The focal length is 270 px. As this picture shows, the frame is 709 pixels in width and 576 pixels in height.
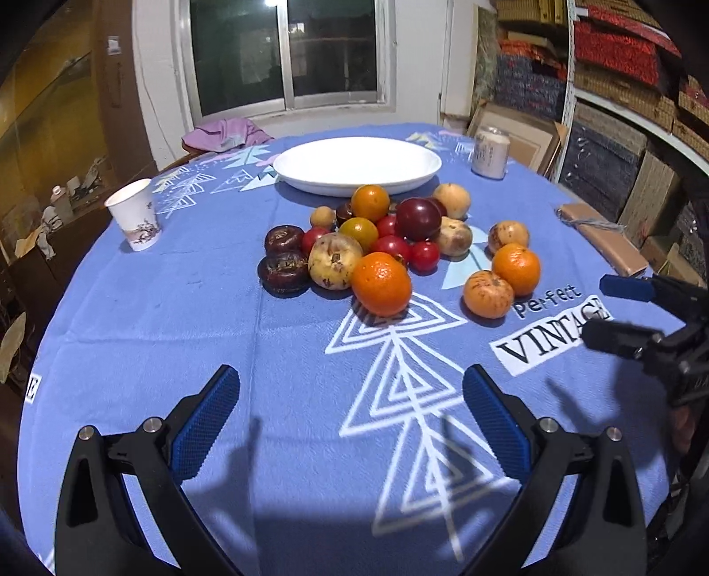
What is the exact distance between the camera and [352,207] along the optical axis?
0.851ft

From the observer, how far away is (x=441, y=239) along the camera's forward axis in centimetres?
24.0

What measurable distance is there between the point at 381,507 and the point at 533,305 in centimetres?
19.9

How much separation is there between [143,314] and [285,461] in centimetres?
19.6

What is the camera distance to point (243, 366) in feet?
0.571

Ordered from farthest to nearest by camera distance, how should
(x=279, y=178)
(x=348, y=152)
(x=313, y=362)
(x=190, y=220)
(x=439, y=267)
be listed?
(x=348, y=152) > (x=279, y=178) > (x=190, y=220) > (x=439, y=267) > (x=313, y=362)

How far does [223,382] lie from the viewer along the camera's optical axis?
93mm

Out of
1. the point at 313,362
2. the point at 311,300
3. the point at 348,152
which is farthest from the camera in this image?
the point at 348,152

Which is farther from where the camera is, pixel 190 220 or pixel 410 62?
pixel 410 62

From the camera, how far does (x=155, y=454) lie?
0.162 ft

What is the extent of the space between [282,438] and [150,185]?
34.5cm

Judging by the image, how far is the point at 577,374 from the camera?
0.147m

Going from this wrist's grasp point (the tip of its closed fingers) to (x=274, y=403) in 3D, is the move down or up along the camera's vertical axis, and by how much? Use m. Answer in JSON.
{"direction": "down", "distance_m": 0.034}

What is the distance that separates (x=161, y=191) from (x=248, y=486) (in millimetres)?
577

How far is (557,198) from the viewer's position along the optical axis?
0.365 m

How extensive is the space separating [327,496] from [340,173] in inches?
15.98

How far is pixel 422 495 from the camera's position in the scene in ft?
0.363

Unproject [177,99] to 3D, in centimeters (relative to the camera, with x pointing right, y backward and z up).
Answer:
(-88.9, -92.1, 99.4)

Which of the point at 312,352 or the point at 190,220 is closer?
the point at 312,352

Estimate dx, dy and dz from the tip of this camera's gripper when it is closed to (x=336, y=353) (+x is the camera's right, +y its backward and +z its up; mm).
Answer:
(-9, -52, -7)

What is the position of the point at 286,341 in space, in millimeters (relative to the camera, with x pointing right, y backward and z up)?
(-45, -190, -36)

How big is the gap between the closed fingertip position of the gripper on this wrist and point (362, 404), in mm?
41

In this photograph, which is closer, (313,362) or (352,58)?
(313,362)

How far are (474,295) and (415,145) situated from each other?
1.181 feet

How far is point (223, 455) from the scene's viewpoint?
0.127m

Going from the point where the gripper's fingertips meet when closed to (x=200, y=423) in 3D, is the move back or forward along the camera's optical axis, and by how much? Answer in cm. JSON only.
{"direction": "back", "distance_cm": 5.9}

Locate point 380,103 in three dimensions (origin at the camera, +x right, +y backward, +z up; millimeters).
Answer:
(178, -1329, 1121)
